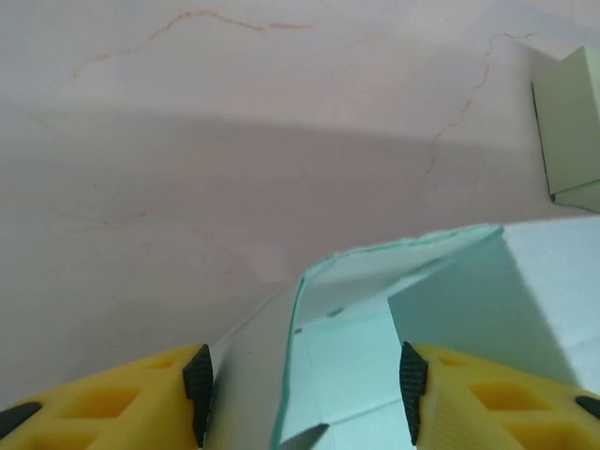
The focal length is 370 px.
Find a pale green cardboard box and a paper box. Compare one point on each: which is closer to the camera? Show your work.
Pale green cardboard box: pixel (567, 89), depth ≈ 26.3 cm
Paper box: pixel (507, 295), depth ≈ 8.2 cm
Depths: 8.2 < 26.3
Closer to the camera: paper box
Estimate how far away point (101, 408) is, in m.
0.070
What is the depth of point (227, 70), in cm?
18.1
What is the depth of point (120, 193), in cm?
14.6
